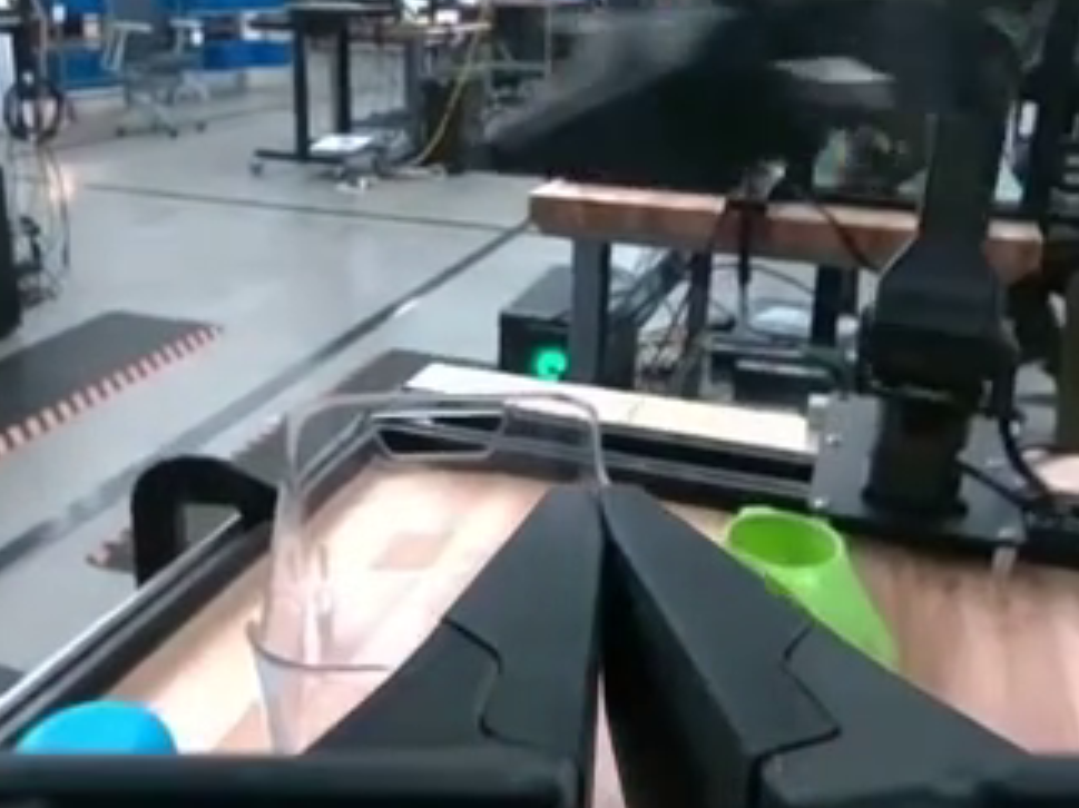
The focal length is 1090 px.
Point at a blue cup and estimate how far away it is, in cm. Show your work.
Position in the image: (108, 726)
Opposite edges: (31, 727), (168, 727)
Apparent span = 168 - 31 = 137 px
True span ≈ 5.5 cm
Depth = focal length * true span / apparent span = 1090 * 5.5 / 137 = 43.8 cm
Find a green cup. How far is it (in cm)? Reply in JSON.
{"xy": [783, 542], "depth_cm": 62.2}
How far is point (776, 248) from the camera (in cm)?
166.4
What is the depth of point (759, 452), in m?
0.777
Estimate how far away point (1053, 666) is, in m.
0.562
